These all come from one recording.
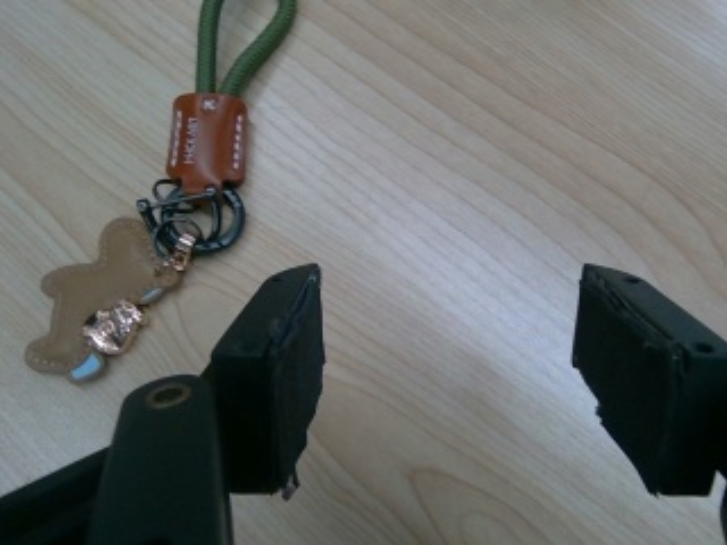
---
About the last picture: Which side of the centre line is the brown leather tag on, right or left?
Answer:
left
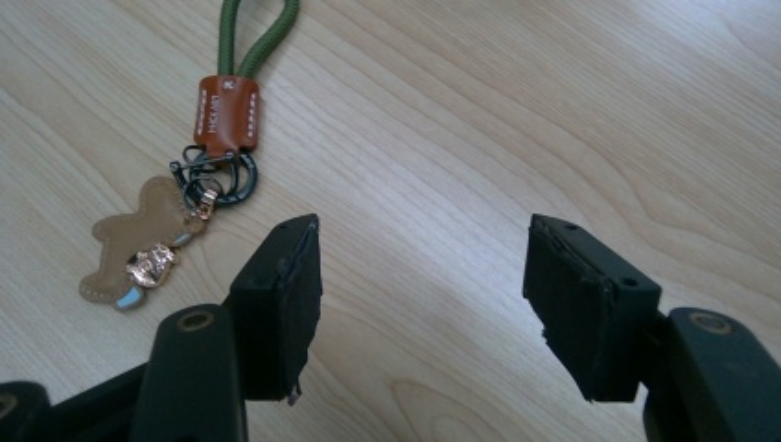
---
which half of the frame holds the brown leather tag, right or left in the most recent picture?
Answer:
left
